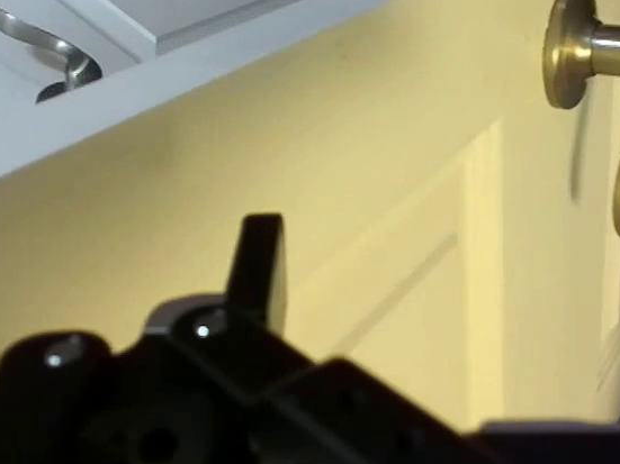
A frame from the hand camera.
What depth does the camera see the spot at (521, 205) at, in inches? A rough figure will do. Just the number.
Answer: 16
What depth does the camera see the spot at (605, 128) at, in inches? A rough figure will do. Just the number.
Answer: 20
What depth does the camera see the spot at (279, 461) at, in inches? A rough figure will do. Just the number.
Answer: 4
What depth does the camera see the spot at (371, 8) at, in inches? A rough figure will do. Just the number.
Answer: 10
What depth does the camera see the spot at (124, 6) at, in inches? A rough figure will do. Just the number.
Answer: 33
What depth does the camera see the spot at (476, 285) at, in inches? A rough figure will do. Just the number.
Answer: 15
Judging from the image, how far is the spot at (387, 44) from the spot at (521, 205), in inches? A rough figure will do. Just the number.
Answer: 7
